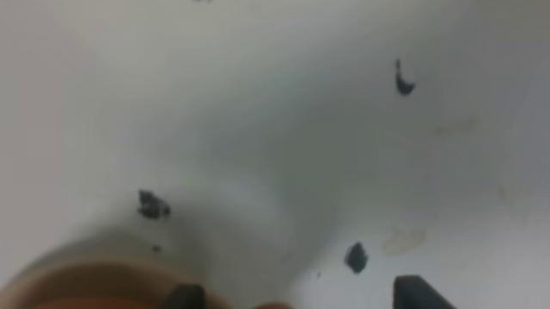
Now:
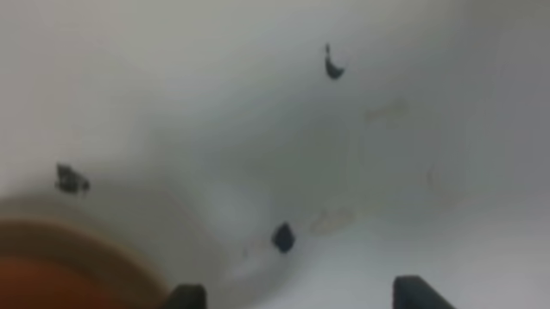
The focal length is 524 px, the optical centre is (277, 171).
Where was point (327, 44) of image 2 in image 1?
[398, 60]
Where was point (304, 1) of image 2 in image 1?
[372, 18]
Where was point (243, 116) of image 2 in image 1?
[312, 137]
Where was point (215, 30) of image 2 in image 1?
[283, 52]
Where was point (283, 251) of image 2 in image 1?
[356, 271]
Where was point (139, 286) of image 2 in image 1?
[215, 308]
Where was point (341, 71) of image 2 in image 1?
[411, 86]
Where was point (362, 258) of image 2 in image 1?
[437, 276]
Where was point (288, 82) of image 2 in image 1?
[358, 100]
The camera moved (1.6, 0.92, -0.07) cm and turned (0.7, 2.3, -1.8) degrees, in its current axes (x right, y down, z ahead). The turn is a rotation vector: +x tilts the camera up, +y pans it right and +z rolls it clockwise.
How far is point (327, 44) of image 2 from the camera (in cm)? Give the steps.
Match in image 1: (398, 60)
Lens distortion: small
Corrected for the turn = (398, 60) rotated by (-0.7, -2.3, 1.8) degrees = (379, 71)
Parallax in x = 379 - 327 = 52 px
Pixels from centre = 379 - 277 = 102 px
Depth = (focal length * move right - pixels from centre * move ahead) / parallax = (524 * 1.6 - 102 * (-0.07)) / 52 = (838.4 - (-7.14)) / 52 = 845.54 / 52 = 16.3 cm
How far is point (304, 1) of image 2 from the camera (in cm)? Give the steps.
Match in image 1: (372, 18)
Lens distortion: small
Corrected for the turn = (372, 18) rotated by (-0.7, -2.3, 1.8) degrees = (355, 29)
Parallax in x = 355 - 304 = 51 px
Pixels from centre = 355 - 277 = 78 px
Depth = (focal length * move right - pixels from centre * move ahead) / parallax = (524 * 1.6 - 78 * (-0.07)) / 51 = (838.4 - (-5.46)) / 51 = 843.86 / 51 = 16.5 cm
